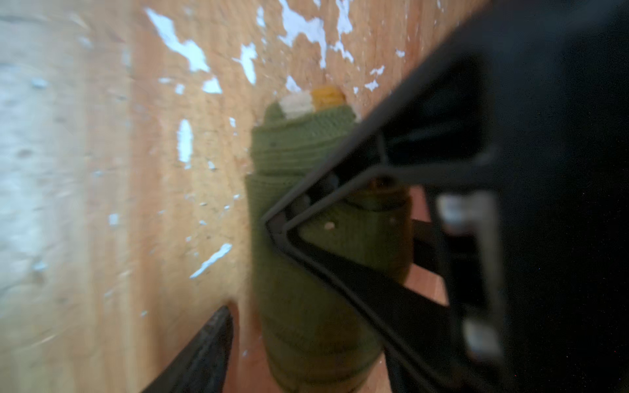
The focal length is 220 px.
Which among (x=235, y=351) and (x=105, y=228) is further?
(x=235, y=351)

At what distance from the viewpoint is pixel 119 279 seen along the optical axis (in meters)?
0.080

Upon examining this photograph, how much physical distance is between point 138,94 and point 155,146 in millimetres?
17

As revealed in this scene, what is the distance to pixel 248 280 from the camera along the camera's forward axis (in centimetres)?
10.5

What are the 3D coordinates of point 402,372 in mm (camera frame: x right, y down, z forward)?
(34, 60, 77)

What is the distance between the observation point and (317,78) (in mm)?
109

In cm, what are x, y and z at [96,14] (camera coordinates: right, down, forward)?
(-6.5, -5.1, 6.8)

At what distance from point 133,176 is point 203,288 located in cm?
5.0

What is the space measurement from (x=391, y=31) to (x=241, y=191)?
122 mm

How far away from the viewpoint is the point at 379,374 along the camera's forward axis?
6.76 inches

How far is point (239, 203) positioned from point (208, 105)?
39mm

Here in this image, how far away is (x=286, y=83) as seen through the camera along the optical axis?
101 mm

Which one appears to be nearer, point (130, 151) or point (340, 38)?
point (130, 151)

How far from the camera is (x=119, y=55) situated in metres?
0.071

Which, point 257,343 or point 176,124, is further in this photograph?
point 257,343

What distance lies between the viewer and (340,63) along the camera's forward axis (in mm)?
114

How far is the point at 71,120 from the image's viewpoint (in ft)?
0.223
